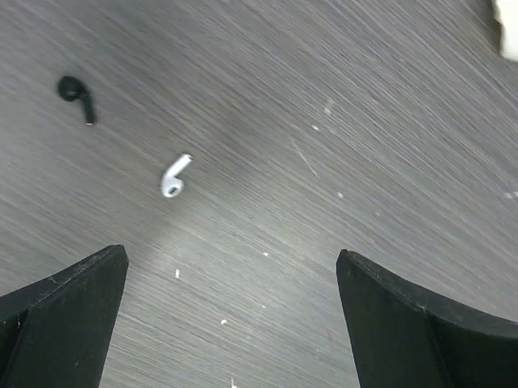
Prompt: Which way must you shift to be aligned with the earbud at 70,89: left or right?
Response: Left.

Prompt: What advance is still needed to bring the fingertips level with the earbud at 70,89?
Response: ~127 mm.

